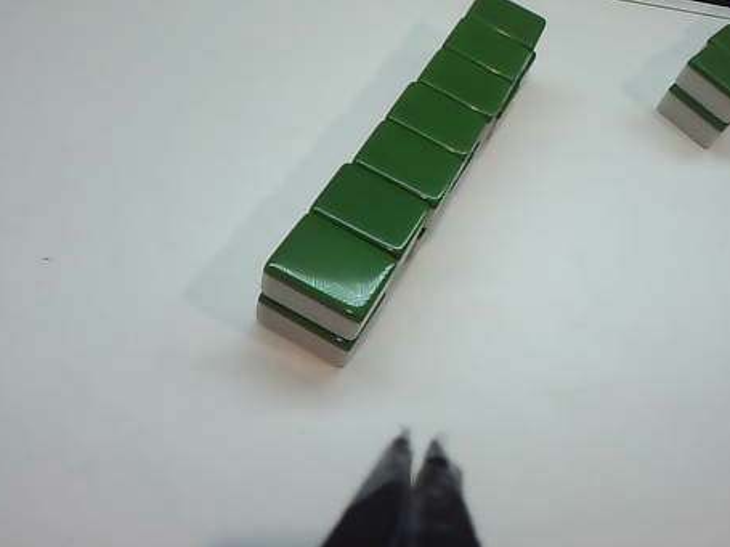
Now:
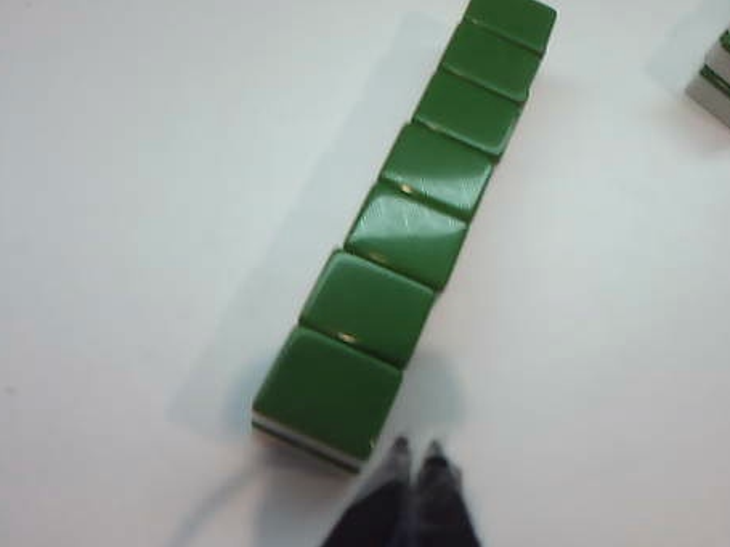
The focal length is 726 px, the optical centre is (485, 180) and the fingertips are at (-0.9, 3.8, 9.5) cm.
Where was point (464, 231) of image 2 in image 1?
[456, 166]
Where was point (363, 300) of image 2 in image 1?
[365, 200]
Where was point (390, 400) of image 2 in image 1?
[385, 277]
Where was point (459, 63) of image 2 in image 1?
[460, 44]
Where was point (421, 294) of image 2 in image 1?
[416, 202]
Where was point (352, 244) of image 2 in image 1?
[359, 160]
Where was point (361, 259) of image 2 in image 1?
[367, 169]
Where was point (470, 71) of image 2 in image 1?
[469, 52]
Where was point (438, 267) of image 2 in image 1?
[433, 184]
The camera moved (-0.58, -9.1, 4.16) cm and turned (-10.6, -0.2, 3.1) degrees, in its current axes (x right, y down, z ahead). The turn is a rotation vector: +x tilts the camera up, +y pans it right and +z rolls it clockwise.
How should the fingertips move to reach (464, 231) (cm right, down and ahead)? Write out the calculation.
Same point in image 1: (456, 166)
Lens distortion: small
Corrected for the turn = (456, 166) rotated by (10.6, 0.2, -3.1) degrees = (454, 31)
Disparity in y = 31 - 231 = -200 px
Pixels from centre = 31 - 180 = -149 px
Depth = (focal length × move down - pixels from centre × move ahead) / disparity = (726 × (-9.1) - (-149) × 4.16) / (-200) = (-6606.6 - (-619.84)) / (-200) = -5986.76 / (-200) = 29.9 cm
Right of the camera = (x - centre x) × depth / focal length = (464 - 485) × 29.9 / 726 = -0.9 cm
Down from the camera = (y - centre y) × depth / focal length = (231 - 180) × 29.9 / 726 = 2.1 cm
Offset = (right, down, depth) - fingertips = (-0.9, 2.1, 29.9) - (-0.9, 3.8, 9.5) = (0.0, -1.7, 20.4) cm
Would the fingertips close on that exact spot? no
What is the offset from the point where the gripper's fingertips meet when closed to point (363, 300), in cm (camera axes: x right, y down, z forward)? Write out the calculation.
Same point in image 1: (365, 200)
Lens distortion: small
Corrected for the turn = (365, 200) rotated by (10.6, 0.2, -3.1) degrees = (364, 71)
Disparity in y = 71 - 300 = -229 px
Pixels from centre = 71 - 180 = -109 px
Depth = (focal length × move down - pixels from centre × move ahead) / disparity = (726 × (-9.1) - (-109) × 4.16) / (-229) = (-6606.6 - (-453.44)) / (-229) = -6153.16 / (-229) = 26.9 cm
Right of the camera = (x - centre x) × depth / focal length = (363 - 485) × 26.9 / 726 = -4.5 cm
Down from the camera = (y - centre y) × depth / focal length = (300 - 180) × 26.9 / 726 = 4.4 cm
Offset = (right, down, depth) - fingertips = (-4.5, 4.4, 26.9) - (-0.9, 3.8, 9.5) = (-3.6, 0.6, 17.4) cm
Would the fingertips close on that exact spot? no
